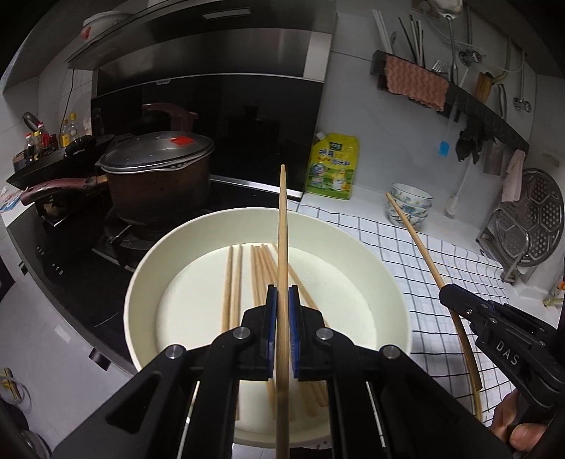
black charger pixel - Black charger not found
the point at <383, 339> distance from the white round bowl at <170, 240> - 0.27 m
viewer distance to the yellow pouch - 0.54 m
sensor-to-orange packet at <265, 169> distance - No orange packet in view
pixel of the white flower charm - Can't see any white flower charm
can see the lidded brown pot - True
pixel of the wooden chopstick - <283, 219>
